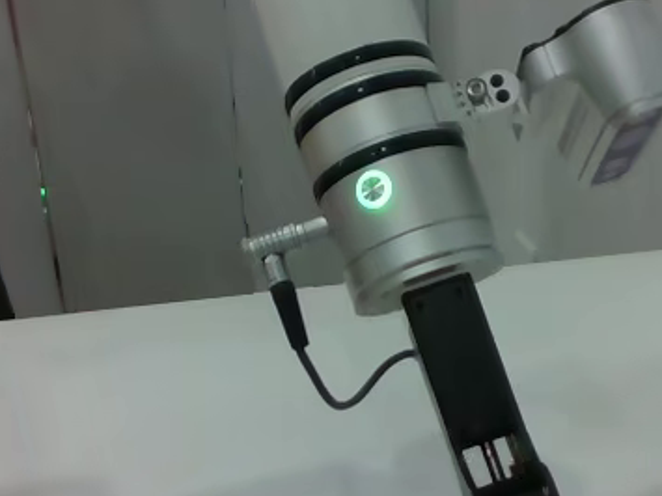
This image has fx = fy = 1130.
In the comparison between point (x=267, y=146) and point (x=209, y=487), the closer to the camera is point (x=209, y=487).
The range from the camera to point (x=510, y=157) is 1.6 m.
Measured in 3D, the distance from point (x=243, y=437) to point (x=120, y=254) is 1.6 m.
